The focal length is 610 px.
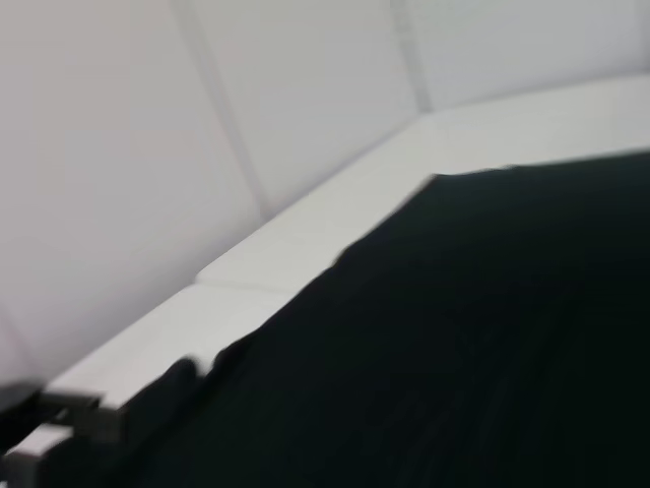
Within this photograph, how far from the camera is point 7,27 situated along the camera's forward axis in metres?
0.75

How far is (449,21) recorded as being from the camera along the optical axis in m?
1.07

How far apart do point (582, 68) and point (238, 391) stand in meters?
0.78

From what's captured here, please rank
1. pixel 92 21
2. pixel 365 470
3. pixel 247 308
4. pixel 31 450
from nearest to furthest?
pixel 365 470 < pixel 31 450 < pixel 247 308 < pixel 92 21

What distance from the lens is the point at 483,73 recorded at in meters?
1.08

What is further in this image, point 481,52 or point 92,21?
point 481,52

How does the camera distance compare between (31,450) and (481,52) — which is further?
(481,52)

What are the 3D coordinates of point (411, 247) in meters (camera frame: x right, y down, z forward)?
(0.086, 0.002, 0.657)

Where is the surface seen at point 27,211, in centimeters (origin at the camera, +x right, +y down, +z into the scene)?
(-37.8, -4.2, 77.3)

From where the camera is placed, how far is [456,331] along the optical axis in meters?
0.49

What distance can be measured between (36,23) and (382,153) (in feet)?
1.81

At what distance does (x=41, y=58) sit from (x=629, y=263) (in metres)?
0.71

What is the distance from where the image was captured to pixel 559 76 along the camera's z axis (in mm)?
1015

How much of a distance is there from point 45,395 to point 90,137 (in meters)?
0.49

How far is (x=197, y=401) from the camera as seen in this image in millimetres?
547

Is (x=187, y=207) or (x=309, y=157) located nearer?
(x=187, y=207)

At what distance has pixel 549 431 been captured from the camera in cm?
36.2

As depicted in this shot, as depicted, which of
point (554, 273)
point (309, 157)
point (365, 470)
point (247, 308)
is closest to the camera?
point (365, 470)

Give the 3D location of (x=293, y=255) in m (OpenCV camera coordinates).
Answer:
(-0.049, 0.013, 0.790)

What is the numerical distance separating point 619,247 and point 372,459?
26.7 centimetres

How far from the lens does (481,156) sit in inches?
33.37

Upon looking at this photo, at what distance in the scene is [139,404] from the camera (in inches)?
22.83

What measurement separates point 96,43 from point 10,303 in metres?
0.35
